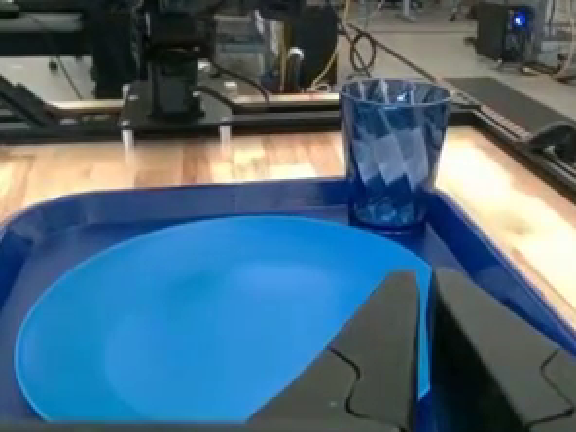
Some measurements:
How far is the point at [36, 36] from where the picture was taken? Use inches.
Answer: approximately 41.2 inches
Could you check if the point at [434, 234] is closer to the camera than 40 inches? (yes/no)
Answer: yes
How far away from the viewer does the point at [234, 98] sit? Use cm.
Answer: approximately 76.6 centimetres
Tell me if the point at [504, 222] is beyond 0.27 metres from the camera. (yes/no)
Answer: yes
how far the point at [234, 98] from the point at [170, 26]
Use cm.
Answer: approximately 13.0 centimetres
